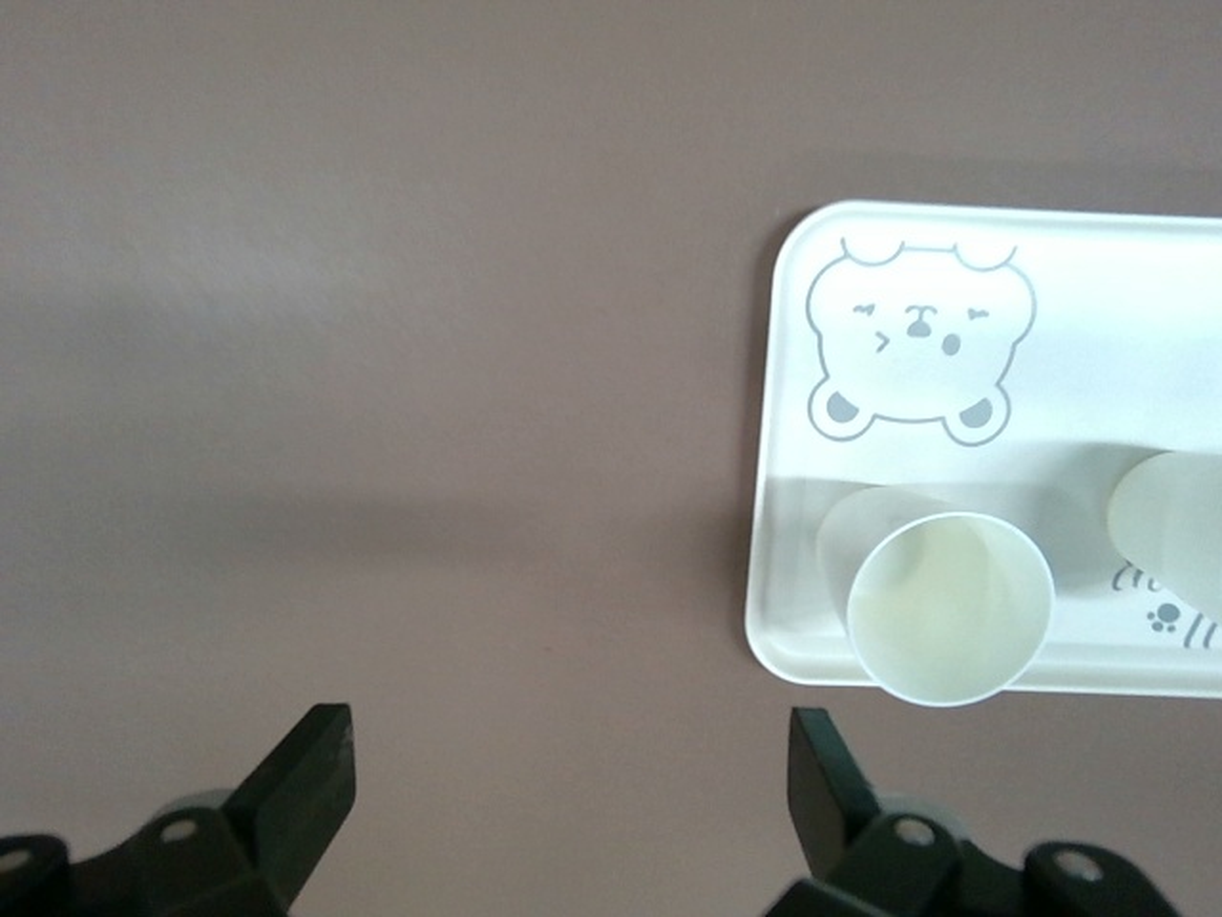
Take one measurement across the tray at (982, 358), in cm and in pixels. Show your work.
Physical size ≈ 18.5 cm
Edges: (760, 440), (1151, 452)
Size in pixels = √((1151 - 760)² + (452 - 440)²) = 391 px
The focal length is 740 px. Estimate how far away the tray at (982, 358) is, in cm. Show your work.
Depth = focal length · physical size / size in pixels = 740 · 18.5 / 391 = 35.0 cm
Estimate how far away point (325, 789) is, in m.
0.137
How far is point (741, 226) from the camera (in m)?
0.324
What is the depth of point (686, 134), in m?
0.317
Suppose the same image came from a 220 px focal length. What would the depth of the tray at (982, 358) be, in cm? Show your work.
Depth = focal length · physical size / size in pixels = 220 · 18.5 / 391 = 10.4 cm
